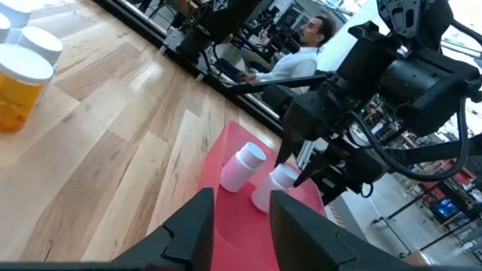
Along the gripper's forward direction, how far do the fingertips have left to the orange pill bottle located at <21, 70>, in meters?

Around 0.152m

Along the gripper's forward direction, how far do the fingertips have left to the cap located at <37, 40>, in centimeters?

Around 20.2cm

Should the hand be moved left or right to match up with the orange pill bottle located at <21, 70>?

Left

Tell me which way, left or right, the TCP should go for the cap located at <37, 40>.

Left

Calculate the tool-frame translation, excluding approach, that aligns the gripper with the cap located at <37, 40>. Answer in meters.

Left 0.184m and up 0.062m

